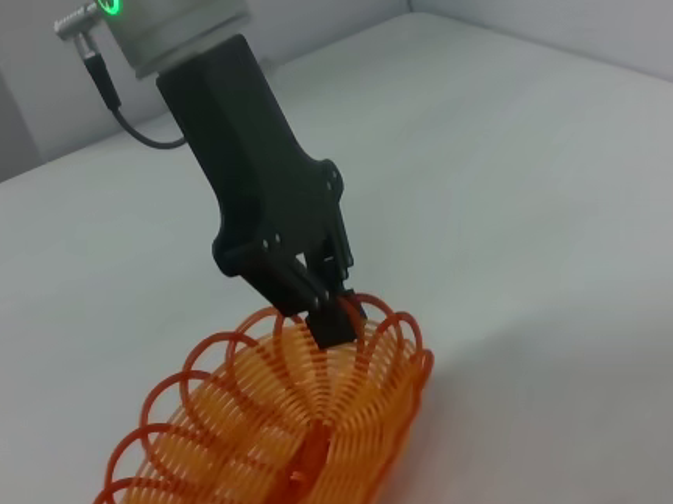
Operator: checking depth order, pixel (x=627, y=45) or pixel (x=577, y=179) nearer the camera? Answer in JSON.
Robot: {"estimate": "pixel (x=577, y=179)"}
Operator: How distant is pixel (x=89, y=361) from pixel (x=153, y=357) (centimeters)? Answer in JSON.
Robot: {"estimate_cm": 4.7}
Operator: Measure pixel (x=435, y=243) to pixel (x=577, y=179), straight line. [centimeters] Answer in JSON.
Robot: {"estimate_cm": 10.4}
